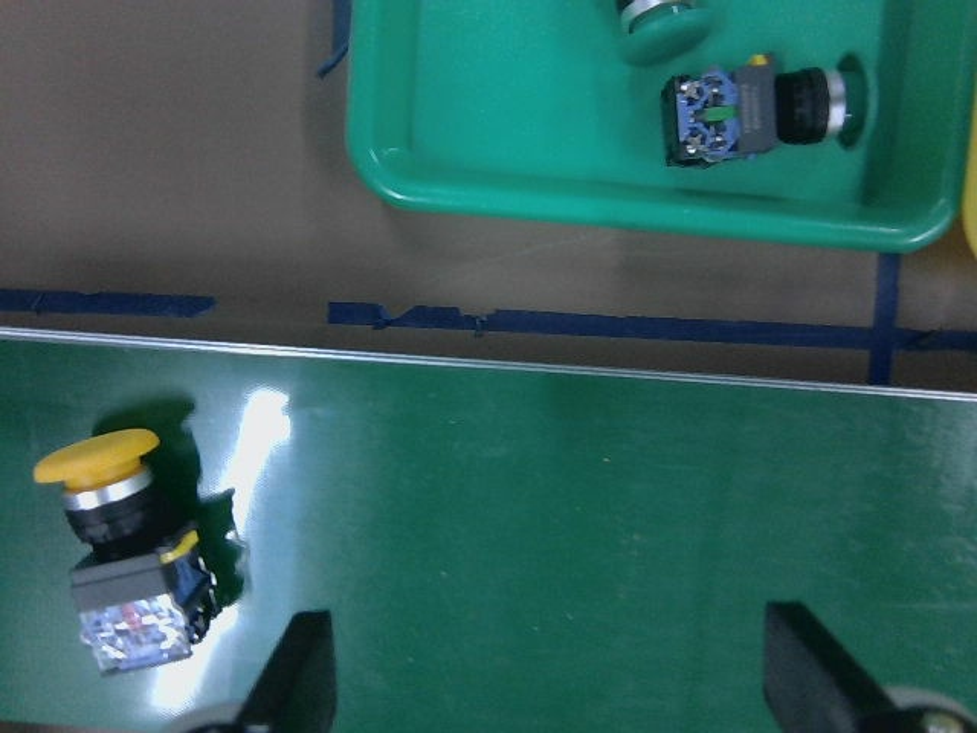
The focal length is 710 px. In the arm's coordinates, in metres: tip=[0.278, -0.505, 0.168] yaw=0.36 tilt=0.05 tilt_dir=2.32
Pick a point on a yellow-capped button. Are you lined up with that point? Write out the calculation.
Yellow-capped button: at (89, 464)
Where the gripper would land: (530, 506)
Error right in the picture ≈ -0.148 m
Error up in the picture ≈ 0.024 m
Picture right, in the arm's axes = (cos(yaw), sin(yaw)) = (cos(0.36), sin(0.36)) = (0.936, 0.352)
Picture up, in the arm's axes = (-sin(yaw), cos(yaw)) = (-0.352, 0.936)
Move = error right * picture right + error up * picture up = -0.148 * (0.936, 0.352) + 0.024 * (-0.352, 0.936) = (-0.147, -0.030) m
Target = tip + move = (0.278, -0.505) + (-0.147, -0.030) = (0.131, -0.535) m
Distance to move = sqrt((-0.147)^2 + (-0.030)^2) = 0.150 m
Lined up (within 0.02 m)? 0.150 >= 0.02, so no
